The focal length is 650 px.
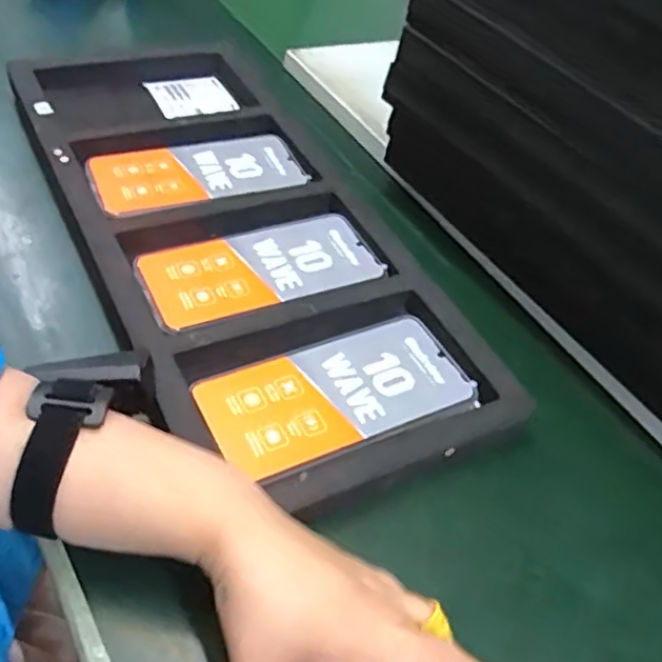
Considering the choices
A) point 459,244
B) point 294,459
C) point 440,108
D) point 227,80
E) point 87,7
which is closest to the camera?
point 294,459

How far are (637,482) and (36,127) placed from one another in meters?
0.52

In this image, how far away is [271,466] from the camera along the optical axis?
360 mm

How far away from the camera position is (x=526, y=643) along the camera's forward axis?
36.6 cm

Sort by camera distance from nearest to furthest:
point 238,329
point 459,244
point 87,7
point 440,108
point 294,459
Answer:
point 294,459 < point 238,329 < point 440,108 < point 459,244 < point 87,7

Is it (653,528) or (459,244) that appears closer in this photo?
(653,528)

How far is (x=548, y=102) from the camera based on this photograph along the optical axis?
421 mm

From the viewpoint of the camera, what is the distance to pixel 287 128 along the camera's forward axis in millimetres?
588

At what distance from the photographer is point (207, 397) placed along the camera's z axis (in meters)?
0.38

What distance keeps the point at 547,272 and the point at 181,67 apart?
15.60 inches

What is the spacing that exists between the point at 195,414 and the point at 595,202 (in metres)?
0.27

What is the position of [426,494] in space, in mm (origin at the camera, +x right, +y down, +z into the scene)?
(55, 96, 386)

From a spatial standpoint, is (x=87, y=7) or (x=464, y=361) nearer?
(x=464, y=361)

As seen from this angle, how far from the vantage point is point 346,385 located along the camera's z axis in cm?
40.9

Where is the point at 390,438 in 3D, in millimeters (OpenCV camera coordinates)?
(34, 63, 385)

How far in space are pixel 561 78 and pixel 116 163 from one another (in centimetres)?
32.9

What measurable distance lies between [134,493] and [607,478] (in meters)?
0.31

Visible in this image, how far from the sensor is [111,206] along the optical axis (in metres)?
0.48

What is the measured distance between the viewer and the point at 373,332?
444 mm

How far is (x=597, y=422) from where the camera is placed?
469 mm

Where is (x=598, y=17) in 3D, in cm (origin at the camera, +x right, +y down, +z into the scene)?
(14.7, -17.5, 38.7)

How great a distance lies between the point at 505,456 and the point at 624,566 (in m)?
0.09

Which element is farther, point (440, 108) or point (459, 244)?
point (459, 244)
